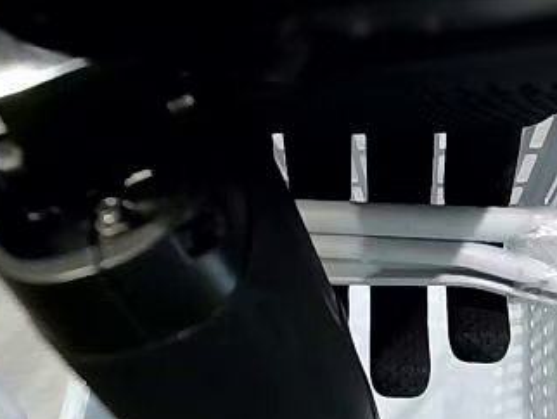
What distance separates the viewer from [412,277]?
0.099 metres

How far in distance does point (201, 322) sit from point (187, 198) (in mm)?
13

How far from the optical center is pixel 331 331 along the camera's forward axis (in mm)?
68

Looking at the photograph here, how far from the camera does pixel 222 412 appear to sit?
0.204 feet

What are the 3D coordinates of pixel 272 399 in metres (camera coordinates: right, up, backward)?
(-0.001, -0.024, -0.063)

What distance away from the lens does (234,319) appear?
58 millimetres

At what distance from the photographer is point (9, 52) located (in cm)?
5.6

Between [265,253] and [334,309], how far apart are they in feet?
0.055

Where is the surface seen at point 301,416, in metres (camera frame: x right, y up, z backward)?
(0.003, -0.027, -0.067)

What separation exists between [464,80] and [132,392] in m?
0.051

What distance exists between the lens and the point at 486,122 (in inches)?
3.13

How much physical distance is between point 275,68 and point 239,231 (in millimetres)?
17

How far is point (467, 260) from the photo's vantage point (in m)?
0.093

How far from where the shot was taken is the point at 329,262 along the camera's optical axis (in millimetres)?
95

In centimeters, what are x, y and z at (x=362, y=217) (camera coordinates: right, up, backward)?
(1.6, -0.1, -9.8)

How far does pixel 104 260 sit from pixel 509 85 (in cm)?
4.9

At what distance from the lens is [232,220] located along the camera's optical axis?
0.191 feet
